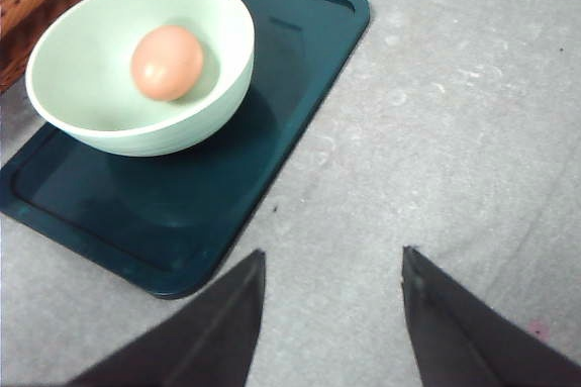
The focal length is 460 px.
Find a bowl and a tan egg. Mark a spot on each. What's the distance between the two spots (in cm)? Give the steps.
Bowl: at (82, 88), depth ≈ 29.5 cm
Tan egg: at (167, 61), depth ≈ 29.5 cm
Offset in the image plane ≈ 5.7 cm
Depth offset = 29.5 - 29.5 = 0.0 cm
Total distance = √(offset in the image plane² + depth offset²) = √(5.7² + 0.0²) = 5.7 cm
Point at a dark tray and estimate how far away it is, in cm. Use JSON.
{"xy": [160, 219], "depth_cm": 27.7}
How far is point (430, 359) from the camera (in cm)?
9.8
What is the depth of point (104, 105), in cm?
30.4
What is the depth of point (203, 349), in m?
0.08
